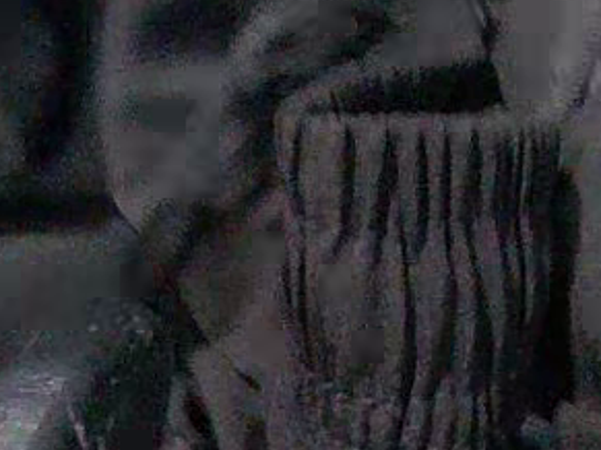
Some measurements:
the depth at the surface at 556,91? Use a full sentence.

Looking through the camera, the surface at 556,91 is about 11.6 cm away.

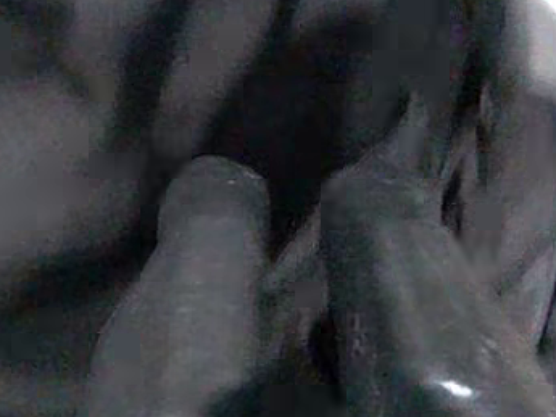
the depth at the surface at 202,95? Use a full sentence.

Looking through the camera, the surface at 202,95 is about 12.9 cm away.

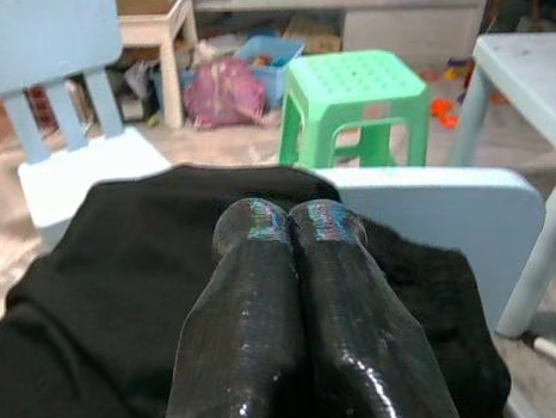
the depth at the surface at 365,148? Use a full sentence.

Looking through the camera, the surface at 365,148 is about 131.8 cm away.

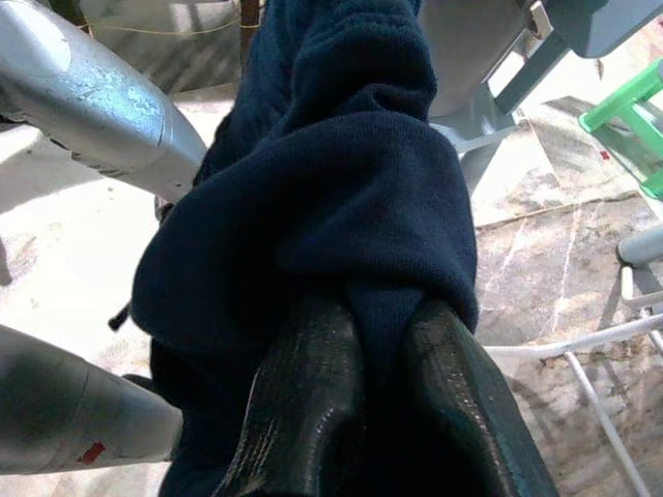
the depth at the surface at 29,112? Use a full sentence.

Looking through the camera, the surface at 29,112 is about 26.1 cm away.

